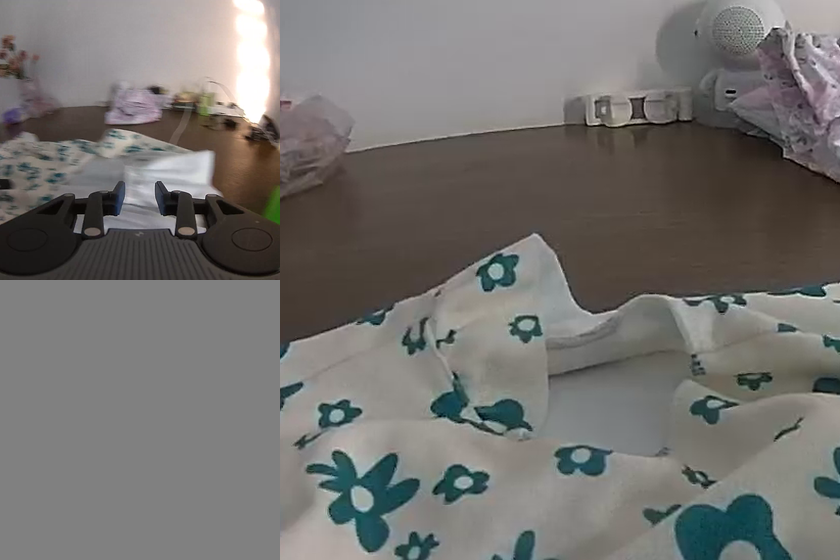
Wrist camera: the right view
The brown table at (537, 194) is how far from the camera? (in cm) It's about 51.9 cm away.
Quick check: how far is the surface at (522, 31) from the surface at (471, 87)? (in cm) I'd say 7.7 cm.
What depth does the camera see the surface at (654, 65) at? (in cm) Looks like 74.2 cm.
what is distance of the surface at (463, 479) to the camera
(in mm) Somewhere near 194 mm.
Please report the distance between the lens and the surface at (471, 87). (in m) Looks like 0.776 m.
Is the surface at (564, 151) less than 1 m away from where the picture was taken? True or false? true
